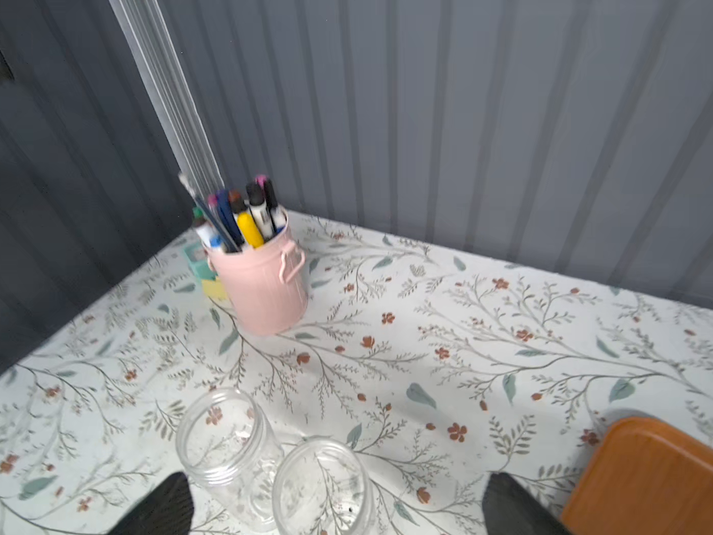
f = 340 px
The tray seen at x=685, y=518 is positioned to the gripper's right.
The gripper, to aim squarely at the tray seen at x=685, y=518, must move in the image down.
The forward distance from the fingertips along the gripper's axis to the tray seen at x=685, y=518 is 9 cm.
